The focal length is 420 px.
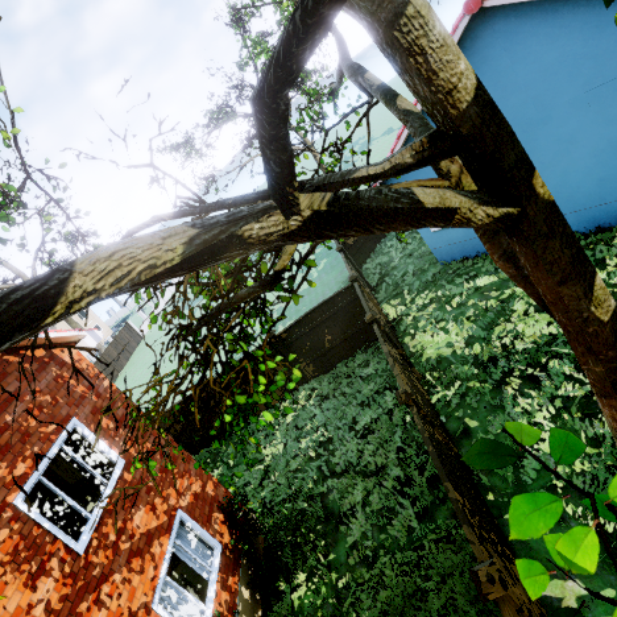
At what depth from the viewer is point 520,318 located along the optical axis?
1164 centimetres

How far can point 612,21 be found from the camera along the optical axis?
8.92 metres

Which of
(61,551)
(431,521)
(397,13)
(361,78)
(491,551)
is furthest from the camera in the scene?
(431,521)

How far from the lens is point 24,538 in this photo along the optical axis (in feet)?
19.9

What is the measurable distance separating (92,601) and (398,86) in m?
81.6

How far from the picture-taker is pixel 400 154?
3.32m

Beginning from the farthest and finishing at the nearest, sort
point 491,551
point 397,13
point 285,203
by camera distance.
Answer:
point 491,551, point 397,13, point 285,203

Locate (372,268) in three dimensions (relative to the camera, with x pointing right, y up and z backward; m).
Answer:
(2.90, 1.93, -19.90)

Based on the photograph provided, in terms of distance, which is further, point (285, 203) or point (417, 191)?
point (417, 191)

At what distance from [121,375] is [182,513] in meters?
30.6

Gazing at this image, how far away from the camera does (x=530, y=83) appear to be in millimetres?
10434

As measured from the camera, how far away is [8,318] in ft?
4.34

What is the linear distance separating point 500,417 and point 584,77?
25.8ft

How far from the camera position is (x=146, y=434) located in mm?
9511

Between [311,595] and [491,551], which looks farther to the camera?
[311,595]

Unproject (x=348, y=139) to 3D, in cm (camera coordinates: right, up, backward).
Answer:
(65, 285, -698)

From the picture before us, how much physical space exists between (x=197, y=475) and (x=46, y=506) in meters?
3.87

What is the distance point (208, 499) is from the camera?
10.1 meters

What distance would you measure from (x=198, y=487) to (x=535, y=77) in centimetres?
1264

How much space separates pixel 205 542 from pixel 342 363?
24.1 ft

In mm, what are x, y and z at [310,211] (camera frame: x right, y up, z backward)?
(4, 511, -2188)

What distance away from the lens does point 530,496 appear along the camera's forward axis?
36.0 inches
